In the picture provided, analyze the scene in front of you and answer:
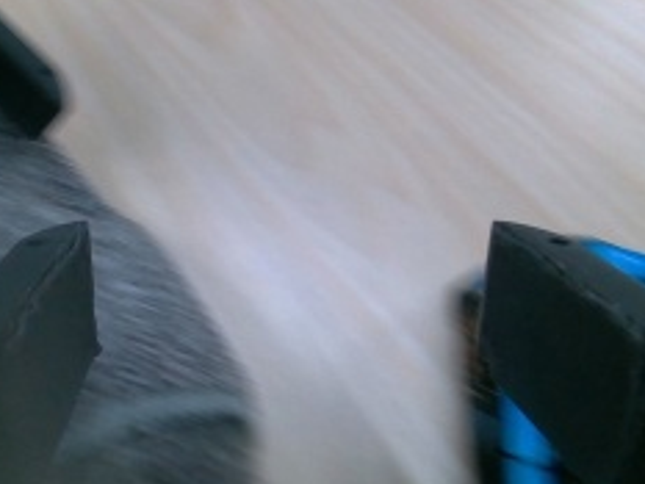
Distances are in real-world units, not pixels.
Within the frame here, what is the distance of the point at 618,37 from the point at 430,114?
3.33 inches

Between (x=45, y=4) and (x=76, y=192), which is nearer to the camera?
(x=76, y=192)

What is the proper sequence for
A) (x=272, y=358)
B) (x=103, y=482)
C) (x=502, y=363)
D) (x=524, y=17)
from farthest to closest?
(x=524, y=17)
(x=272, y=358)
(x=103, y=482)
(x=502, y=363)

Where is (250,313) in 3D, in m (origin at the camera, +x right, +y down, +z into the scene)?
(-0.021, 0.021, 0.176)

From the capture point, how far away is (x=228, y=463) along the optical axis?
15.0 centimetres

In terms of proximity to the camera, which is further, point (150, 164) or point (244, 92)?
point (244, 92)

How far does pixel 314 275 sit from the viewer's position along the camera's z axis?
7.24 inches

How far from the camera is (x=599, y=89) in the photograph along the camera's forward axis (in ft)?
0.751

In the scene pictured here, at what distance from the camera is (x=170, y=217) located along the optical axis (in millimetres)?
195

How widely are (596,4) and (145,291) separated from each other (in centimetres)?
21.4

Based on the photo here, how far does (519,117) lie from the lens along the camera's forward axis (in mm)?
221

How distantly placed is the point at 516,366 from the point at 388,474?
0.068m

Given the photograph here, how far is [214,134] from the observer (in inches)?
8.54

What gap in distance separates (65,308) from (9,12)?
0.799 ft

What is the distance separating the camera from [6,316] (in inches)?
2.58

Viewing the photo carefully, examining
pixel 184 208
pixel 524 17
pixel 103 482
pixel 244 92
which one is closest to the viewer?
pixel 103 482

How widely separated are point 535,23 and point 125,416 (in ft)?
0.701

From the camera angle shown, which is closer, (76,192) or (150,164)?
(76,192)

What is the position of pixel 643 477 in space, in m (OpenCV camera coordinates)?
(0.038, 0.028, 0.079)

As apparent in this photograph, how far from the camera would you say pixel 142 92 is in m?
0.229

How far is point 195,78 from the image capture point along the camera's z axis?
0.767ft

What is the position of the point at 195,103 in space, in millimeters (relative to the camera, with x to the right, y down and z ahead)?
(-49, -53, 226)

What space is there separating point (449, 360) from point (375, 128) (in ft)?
0.290
